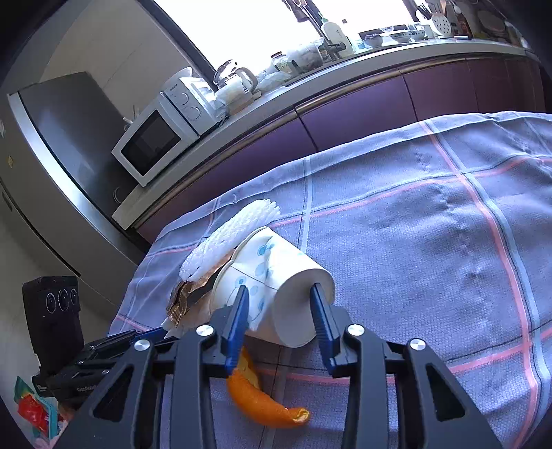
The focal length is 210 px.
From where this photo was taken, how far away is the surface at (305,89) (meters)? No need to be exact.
0.43 m, roughly.

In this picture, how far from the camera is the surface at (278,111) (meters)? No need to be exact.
Somewhere near 0.47 m.

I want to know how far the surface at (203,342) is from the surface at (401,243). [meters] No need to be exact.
Straight line: 0.14 m.

